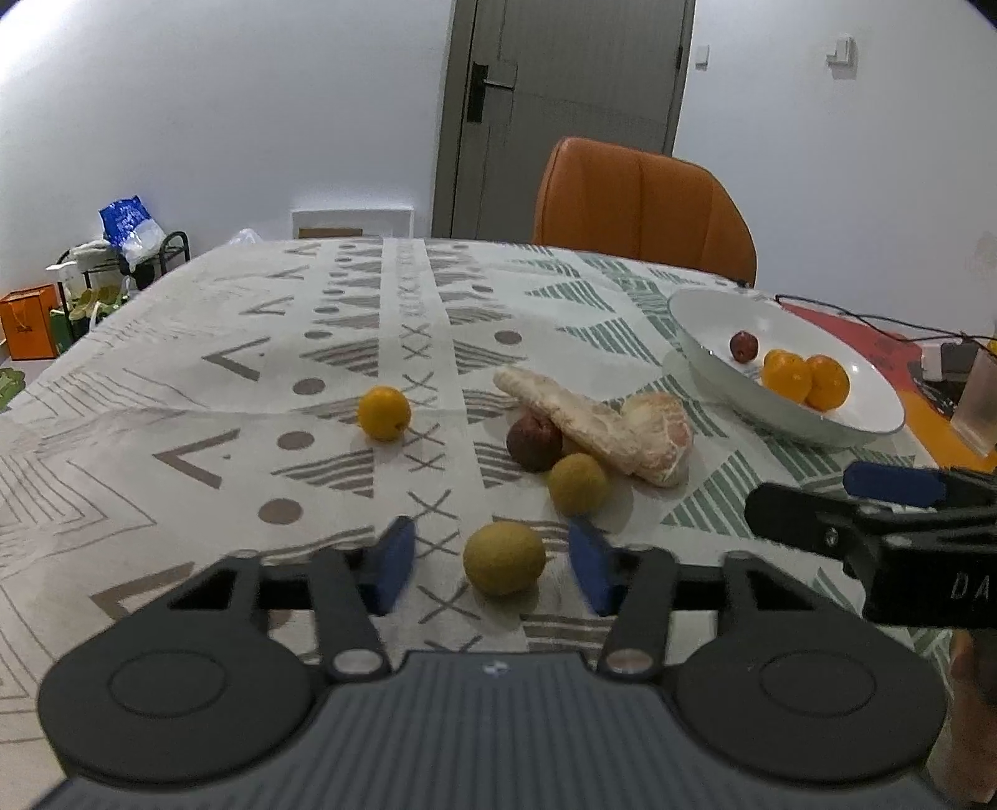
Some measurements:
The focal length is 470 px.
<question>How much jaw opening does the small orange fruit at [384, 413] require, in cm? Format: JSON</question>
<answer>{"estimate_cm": 2.6}</answer>
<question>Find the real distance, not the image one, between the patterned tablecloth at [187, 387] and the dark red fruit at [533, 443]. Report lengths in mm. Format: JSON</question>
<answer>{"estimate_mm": 197}</answer>
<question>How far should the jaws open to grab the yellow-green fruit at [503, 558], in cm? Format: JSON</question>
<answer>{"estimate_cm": 2.8}</answer>
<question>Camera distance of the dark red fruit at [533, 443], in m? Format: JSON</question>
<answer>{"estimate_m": 0.204}</answer>
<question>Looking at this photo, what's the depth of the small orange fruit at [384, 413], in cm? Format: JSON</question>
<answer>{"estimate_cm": 20.8}</answer>
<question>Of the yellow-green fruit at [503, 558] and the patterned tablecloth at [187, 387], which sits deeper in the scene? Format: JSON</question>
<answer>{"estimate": "patterned tablecloth"}</answer>
